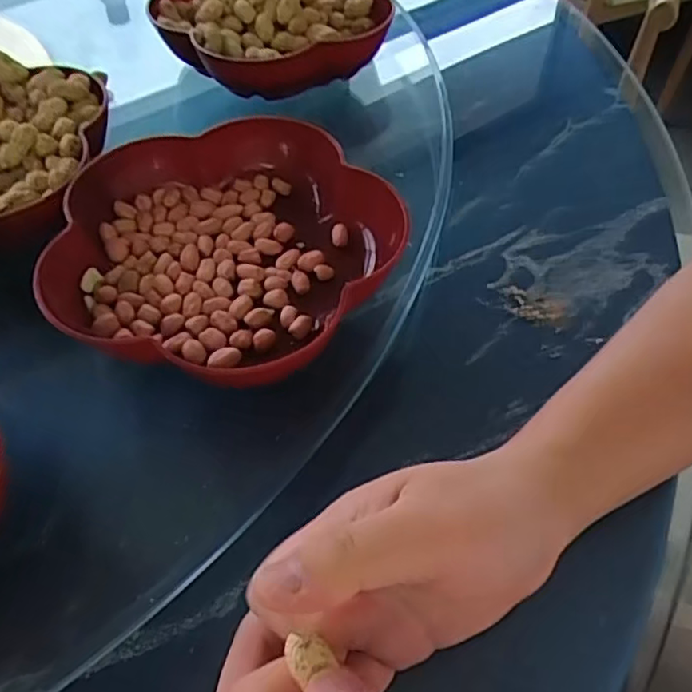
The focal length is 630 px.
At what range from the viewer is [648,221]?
0.433m

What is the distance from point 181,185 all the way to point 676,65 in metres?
1.611

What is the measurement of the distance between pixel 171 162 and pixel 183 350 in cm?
13.0

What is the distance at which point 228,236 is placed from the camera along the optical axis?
13.96 inches

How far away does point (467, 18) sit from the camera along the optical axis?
2.581m

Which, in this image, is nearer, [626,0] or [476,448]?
[476,448]

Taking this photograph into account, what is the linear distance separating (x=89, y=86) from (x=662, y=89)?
1629mm

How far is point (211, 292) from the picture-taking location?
0.330 m

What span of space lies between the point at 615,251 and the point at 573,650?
314 millimetres

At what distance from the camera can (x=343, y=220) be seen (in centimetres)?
36.0

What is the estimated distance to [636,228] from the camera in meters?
0.430

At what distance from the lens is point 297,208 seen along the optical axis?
1.254 feet

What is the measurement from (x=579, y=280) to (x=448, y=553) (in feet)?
0.830

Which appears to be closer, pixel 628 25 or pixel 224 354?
pixel 224 354

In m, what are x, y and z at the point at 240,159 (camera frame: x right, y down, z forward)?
(-0.063, -0.113, 0.378)

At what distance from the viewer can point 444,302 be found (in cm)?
38.9

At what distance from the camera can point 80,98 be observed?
0.398 m

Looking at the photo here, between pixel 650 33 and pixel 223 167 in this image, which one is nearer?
pixel 223 167

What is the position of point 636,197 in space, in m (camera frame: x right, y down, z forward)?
(0.207, -0.106, 0.446)

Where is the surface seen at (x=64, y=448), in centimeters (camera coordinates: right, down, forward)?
(-15.3, 5.6, 34.0)

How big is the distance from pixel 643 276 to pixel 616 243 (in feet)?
0.103

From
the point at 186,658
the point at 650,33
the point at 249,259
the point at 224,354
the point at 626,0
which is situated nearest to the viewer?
the point at 186,658

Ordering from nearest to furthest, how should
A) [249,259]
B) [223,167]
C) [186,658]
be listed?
[186,658], [249,259], [223,167]
